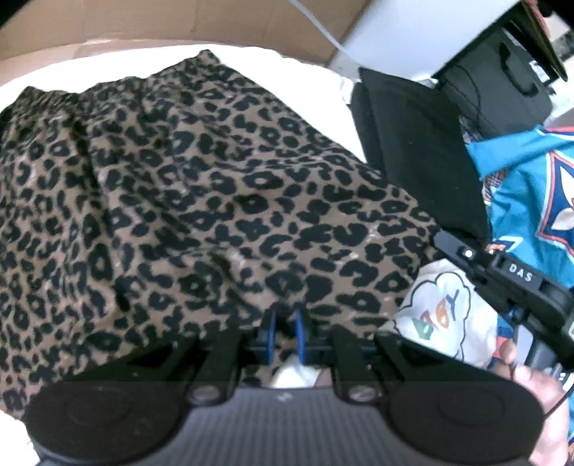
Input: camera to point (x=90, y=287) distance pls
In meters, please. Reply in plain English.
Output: Measured from the camera, point (x=90, y=287) is 0.167 meters away.
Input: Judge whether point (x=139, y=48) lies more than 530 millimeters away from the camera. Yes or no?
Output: no
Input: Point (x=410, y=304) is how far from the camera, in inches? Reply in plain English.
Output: The distance from the camera to point (x=410, y=304) is 11.3 inches.
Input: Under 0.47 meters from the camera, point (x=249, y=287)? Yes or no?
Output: yes
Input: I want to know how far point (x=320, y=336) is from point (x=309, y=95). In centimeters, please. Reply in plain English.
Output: Going straight from point (x=320, y=336) to point (x=309, y=95) covers 33.2 centimeters.
